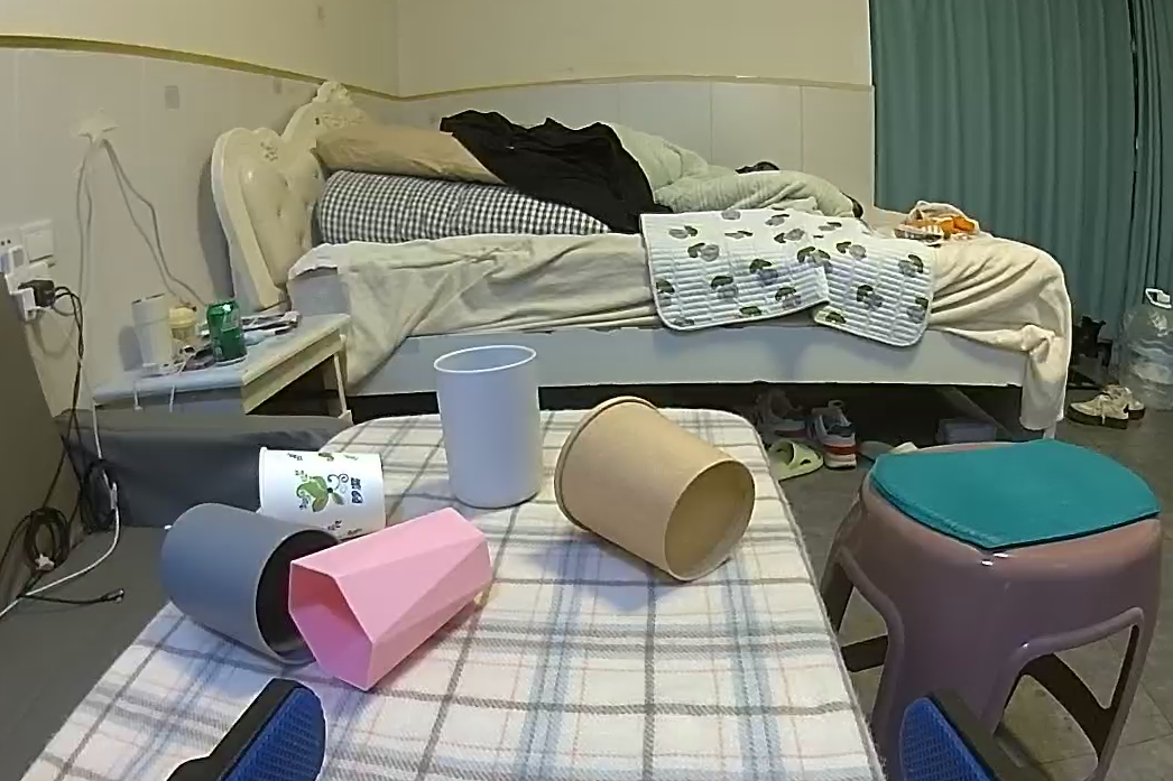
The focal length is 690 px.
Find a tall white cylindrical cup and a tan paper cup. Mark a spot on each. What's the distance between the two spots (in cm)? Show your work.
Tall white cylindrical cup: pixel (486, 426), depth ≈ 45.2 cm
Tan paper cup: pixel (656, 486), depth ≈ 36.2 cm
Offset across the image ≈ 11.4 cm
Depth offset = 45.2 − 36.2 = 9.0 cm
Total distance = √(offset across the image² + depth offset²) = √(11.4² + 9.0²) = 14.5 cm
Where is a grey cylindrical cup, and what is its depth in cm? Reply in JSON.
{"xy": [231, 572], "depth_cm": 29.8}
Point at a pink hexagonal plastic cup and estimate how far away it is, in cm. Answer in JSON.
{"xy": [382, 593], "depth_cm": 29.8}
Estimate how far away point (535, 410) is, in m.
0.473
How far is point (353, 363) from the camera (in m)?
1.560
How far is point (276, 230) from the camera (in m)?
1.523
